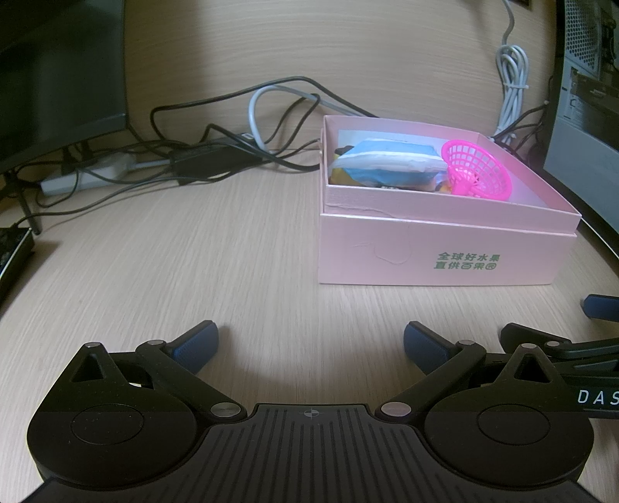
Could you estimate how far the surface at <406, 73> is from the camera in cm?
28.1 centimeters

distance from camera to the surface at <127, 273> in cm?
17.0 centimeters

How far away from the viewer does the surface at <550, 203> sit in cm?
16.3 centimeters

Does the surface at <503, 259> sit beyond the 20 centimeters mark from the camera?
no

I'd like to know the distance between the surface at <550, 203> and the surface at <127, 273>. I need it in cm.
30.9 centimeters

Is the surface at <410, 337> at less than 20 centimeters from the camera?
yes

what is distance of the surface at <400, 182> to the camera
I need it in cm.
19.3 centimeters

I'm checking: the surface at <241, 262> further than 30 centimeters from the camera?
no

